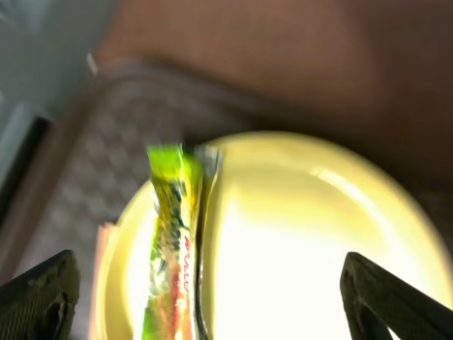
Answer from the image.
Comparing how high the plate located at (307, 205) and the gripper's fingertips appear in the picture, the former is higher.
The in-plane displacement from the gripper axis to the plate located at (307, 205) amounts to 0.059 metres right and 0.029 metres down.
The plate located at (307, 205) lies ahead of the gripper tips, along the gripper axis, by 0.088 metres.
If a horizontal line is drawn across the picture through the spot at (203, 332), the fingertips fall above it.
